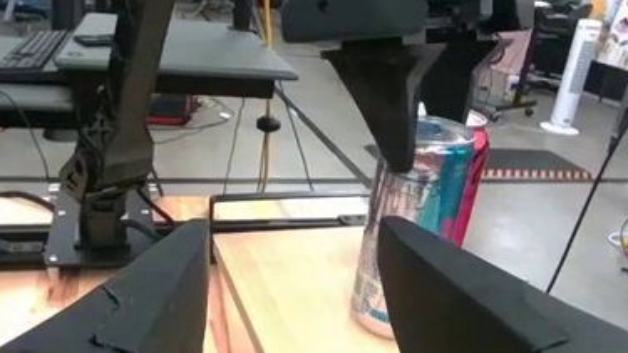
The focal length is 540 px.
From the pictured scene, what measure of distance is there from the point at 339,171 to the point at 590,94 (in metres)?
3.457

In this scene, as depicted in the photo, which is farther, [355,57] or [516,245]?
[516,245]

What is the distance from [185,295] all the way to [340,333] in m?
0.293

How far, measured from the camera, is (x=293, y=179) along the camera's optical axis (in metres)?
2.914

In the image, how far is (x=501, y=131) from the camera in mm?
4239

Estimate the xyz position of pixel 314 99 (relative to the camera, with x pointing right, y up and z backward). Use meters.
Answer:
(-0.013, 0.604, -4.250)

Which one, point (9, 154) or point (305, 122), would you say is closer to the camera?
point (9, 154)

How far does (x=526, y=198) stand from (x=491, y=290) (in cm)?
327.9

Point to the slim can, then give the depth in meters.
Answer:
[439, 188], 0.327 meters

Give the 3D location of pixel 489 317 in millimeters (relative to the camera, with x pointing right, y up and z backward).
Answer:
(21, -17, -71)

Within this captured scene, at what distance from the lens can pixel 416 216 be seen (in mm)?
333

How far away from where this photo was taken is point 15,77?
0.976 metres

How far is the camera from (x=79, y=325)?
0.201 feet

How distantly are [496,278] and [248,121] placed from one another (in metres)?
3.514

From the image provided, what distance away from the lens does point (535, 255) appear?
2559mm

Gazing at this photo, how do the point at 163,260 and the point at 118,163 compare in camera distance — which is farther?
the point at 118,163

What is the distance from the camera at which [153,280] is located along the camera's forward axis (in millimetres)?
75

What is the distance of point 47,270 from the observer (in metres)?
0.588
